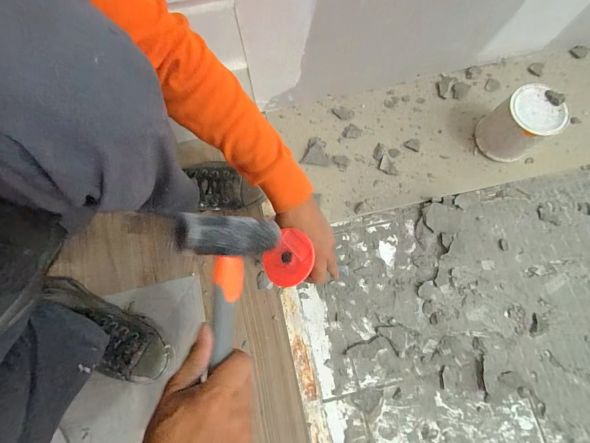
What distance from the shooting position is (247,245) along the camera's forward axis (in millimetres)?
274

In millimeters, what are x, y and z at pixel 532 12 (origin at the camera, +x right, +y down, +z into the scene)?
(457, -401, 550)

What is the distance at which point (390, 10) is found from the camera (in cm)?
45.4

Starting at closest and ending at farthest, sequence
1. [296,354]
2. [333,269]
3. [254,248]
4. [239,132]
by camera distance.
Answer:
[254,248] < [239,132] < [333,269] < [296,354]

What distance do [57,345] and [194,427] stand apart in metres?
0.318

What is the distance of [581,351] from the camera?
0.541 metres

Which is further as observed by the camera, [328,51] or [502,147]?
[502,147]

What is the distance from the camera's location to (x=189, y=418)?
0.781 ft

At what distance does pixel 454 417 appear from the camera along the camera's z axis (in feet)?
1.710

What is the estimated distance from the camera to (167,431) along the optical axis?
0.237 meters

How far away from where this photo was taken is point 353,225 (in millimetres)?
603

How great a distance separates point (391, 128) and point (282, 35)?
1.004 feet

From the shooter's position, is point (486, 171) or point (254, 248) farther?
point (486, 171)

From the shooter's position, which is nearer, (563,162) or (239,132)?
(239,132)

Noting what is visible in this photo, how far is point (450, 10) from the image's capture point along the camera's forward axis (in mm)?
483

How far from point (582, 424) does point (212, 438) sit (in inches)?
26.53

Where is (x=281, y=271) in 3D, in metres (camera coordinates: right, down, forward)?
(-0.019, 0.066, 0.381)

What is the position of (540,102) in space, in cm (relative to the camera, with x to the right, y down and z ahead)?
(45.4, -21.9, 52.7)

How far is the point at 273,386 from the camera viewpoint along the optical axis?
53.7 cm

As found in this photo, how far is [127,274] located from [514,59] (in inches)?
39.04

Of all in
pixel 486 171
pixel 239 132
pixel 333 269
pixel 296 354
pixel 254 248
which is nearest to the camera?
pixel 254 248

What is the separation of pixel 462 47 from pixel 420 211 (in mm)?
349

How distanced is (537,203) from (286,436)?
0.687 metres
